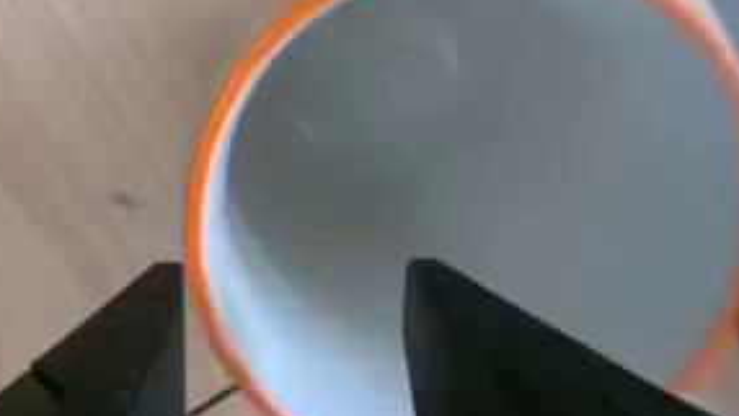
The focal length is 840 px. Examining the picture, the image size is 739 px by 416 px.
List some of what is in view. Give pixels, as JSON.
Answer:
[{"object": "yellow-patterned mug", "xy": [494, 153]}]

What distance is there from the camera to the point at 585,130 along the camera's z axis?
0.167 meters

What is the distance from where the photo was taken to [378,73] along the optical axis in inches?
8.30

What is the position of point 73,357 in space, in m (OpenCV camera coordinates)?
(-0.027, 0.014, 0.073)

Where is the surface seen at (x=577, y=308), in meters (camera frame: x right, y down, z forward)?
(0.036, 0.018, 0.161)

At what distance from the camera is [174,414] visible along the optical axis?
0.089m

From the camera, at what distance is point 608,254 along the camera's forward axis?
0.160 metres

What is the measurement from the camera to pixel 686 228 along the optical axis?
14.9 cm

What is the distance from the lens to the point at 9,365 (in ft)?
0.757

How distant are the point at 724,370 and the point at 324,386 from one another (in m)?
0.224

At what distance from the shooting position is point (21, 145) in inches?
8.38

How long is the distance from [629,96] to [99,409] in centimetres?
11.8

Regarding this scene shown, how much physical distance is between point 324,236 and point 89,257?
0.226 feet

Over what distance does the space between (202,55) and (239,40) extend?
10 mm

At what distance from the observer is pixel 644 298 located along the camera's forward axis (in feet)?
0.498
